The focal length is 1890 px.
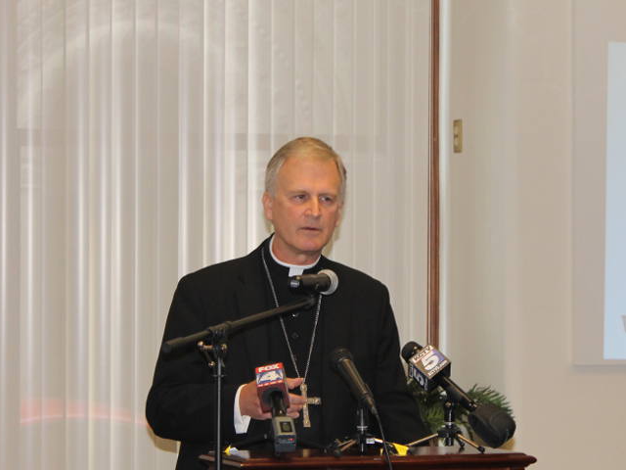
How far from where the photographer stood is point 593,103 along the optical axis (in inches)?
382

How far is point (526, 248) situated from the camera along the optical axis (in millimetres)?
9568

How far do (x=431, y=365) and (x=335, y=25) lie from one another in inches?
212

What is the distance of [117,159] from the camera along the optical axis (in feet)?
31.6

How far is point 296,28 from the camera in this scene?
10093 mm

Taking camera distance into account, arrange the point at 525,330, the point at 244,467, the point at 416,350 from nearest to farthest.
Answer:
the point at 244,467 → the point at 416,350 → the point at 525,330

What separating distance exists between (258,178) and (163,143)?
1.88 feet

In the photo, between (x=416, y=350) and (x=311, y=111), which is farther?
(x=311, y=111)

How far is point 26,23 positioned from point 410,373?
477cm

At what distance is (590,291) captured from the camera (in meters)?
9.62

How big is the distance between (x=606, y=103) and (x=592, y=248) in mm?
753

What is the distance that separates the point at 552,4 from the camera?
9.65 metres

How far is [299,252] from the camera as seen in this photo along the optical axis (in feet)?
22.3

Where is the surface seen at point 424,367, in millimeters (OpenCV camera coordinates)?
(296, 350, 5001)

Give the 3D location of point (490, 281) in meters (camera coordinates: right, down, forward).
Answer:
(0.92, 0.24, 9.83)

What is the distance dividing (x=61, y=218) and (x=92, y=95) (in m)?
0.65

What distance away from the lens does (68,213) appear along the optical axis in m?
9.54

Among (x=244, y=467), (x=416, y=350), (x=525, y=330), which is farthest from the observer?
(x=525, y=330)

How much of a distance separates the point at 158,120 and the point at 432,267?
1.78 meters

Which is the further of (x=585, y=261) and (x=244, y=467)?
(x=585, y=261)

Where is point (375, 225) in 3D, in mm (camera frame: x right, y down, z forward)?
(336, -50, 10236)

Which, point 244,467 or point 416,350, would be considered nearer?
point 244,467

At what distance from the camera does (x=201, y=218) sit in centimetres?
984
